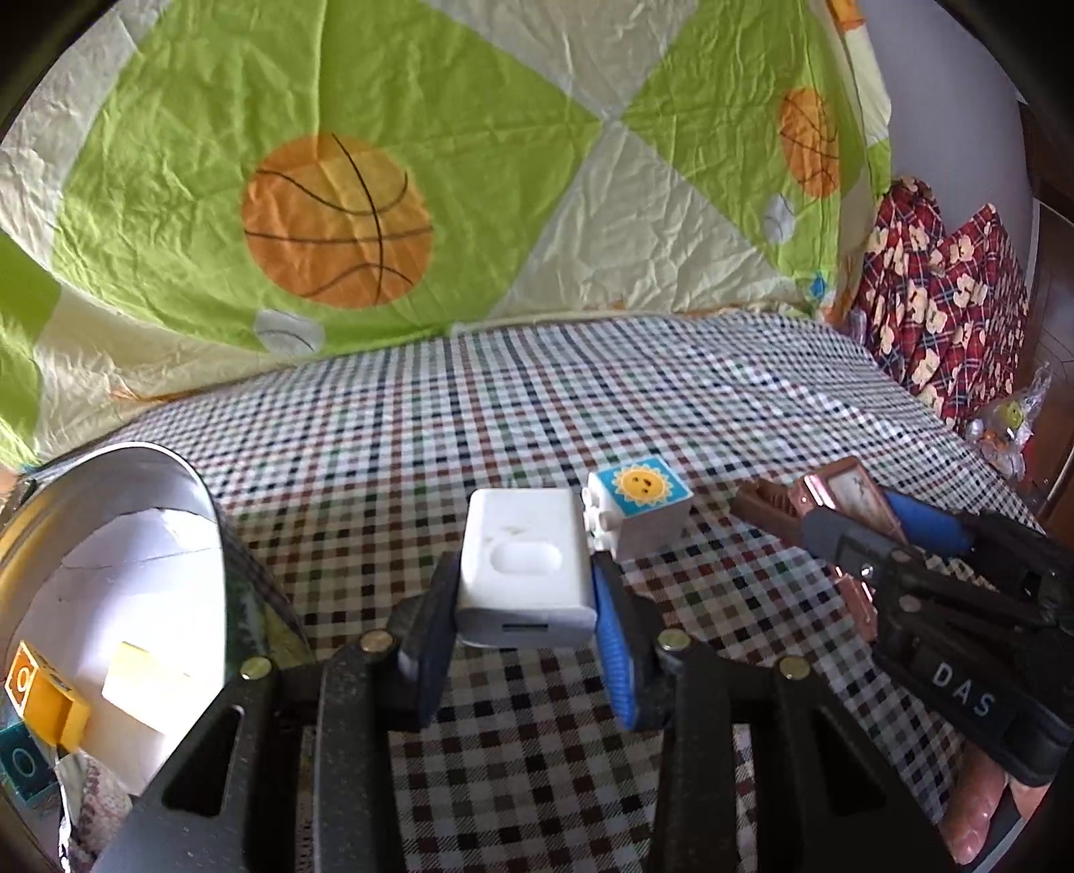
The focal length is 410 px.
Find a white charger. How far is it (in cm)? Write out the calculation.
Location: (523, 580)
Edge pixels: (460, 568), (589, 568)
Size in pixels = 589 - 460 = 129 px
Real size: about 3.5 cm
Depth = focal length * real size / size in pixels = 410 * 3.5 / 129 = 11.1 cm
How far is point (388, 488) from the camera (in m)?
0.220
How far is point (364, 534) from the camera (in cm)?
19.4
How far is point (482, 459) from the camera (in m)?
0.239
